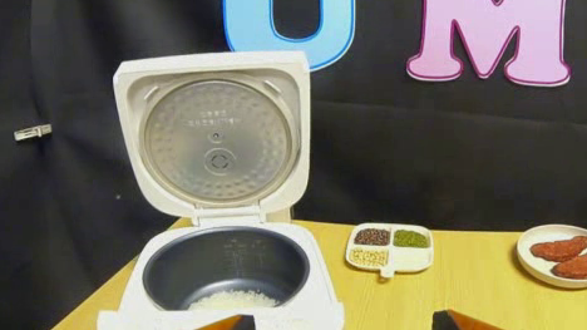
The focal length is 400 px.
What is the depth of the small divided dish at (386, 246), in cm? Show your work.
Physical size ≈ 15.9 cm
Edges: (346, 250), (433, 250)
Size in pixels = 433 − 346 = 87 px
Distance = focal length × physical size / size in pixels = 400 × 15.9 / 87 = 73.1 cm
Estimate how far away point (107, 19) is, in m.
0.808
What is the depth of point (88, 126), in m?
0.861
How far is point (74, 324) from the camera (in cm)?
44.4
